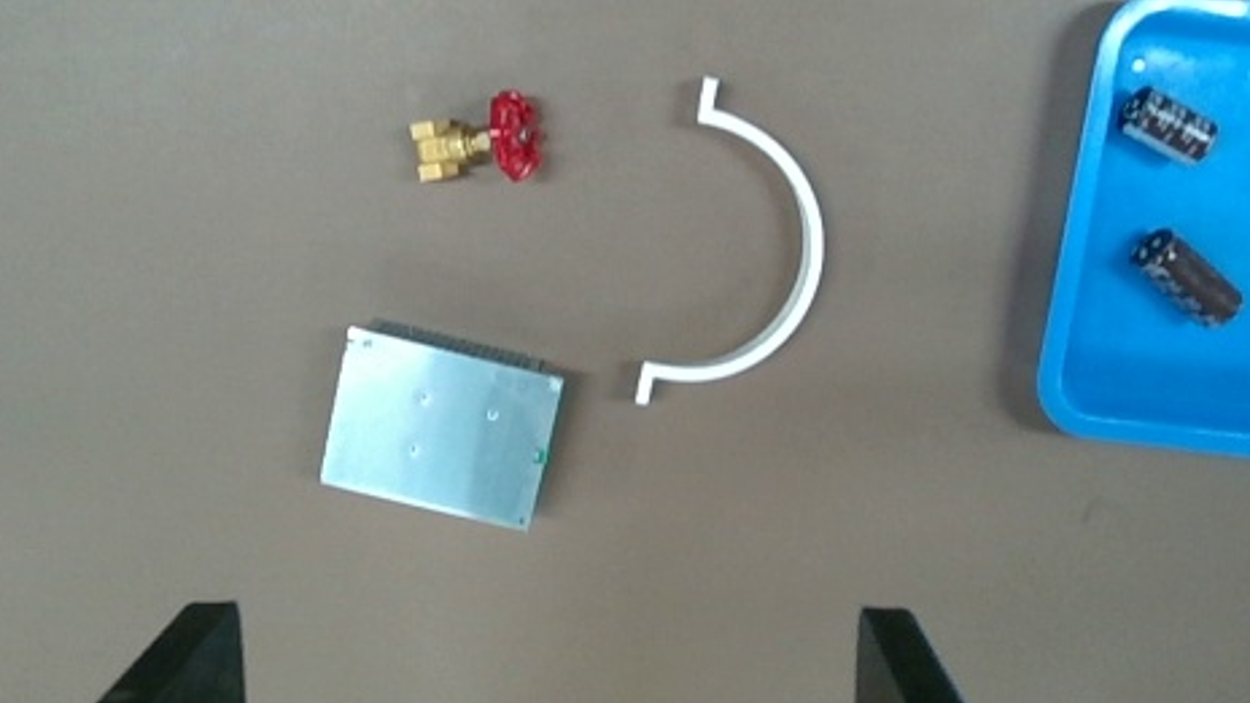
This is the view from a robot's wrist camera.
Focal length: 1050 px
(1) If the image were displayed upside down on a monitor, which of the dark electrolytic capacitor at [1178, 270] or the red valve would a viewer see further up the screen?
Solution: the dark electrolytic capacitor
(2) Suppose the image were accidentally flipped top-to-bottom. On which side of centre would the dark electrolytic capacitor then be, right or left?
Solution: right
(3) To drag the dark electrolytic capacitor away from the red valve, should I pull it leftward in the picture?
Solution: no
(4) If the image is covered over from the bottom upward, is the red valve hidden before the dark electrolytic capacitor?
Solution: no
